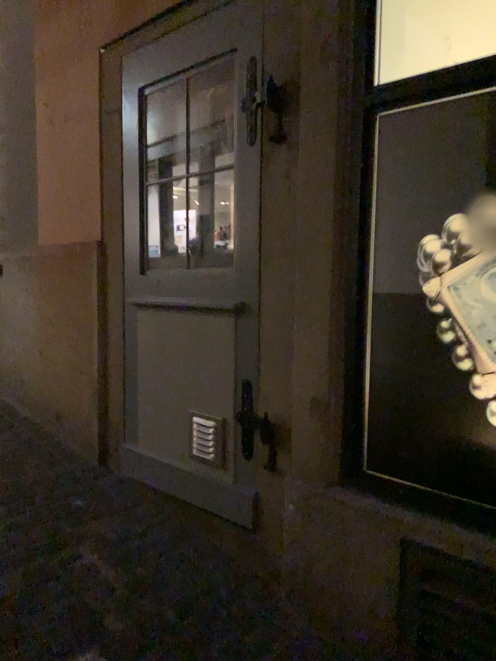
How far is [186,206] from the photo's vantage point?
7.51ft

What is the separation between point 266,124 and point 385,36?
1.50 ft

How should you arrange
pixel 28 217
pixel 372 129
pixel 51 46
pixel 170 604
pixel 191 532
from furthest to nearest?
pixel 28 217 → pixel 51 46 → pixel 191 532 → pixel 170 604 → pixel 372 129

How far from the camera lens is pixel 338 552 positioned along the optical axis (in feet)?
5.54

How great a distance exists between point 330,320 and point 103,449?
152cm

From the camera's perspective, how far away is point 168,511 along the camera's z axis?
232 centimetres

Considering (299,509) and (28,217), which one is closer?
(299,509)

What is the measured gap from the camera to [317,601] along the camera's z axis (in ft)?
5.75

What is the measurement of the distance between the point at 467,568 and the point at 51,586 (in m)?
1.30

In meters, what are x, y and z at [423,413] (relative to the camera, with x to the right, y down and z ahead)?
(1.35, 0.69, 4.22)

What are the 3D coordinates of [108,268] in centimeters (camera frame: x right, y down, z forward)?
(-66, -26, 263)

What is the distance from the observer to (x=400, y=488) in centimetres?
162

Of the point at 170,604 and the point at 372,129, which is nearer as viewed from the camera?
the point at 372,129

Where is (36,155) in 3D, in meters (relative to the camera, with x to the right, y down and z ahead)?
(-1.18, -0.94, 3.08)

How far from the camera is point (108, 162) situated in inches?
102

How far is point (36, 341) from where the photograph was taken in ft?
10.5

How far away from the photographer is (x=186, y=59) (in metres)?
2.19

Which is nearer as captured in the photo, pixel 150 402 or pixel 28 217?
pixel 150 402

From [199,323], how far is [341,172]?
83 centimetres

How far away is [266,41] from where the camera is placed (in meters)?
1.86

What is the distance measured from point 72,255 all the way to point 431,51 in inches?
75.2

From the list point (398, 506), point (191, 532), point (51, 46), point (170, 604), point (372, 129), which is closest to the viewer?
point (398, 506)

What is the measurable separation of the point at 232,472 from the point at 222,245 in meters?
0.88
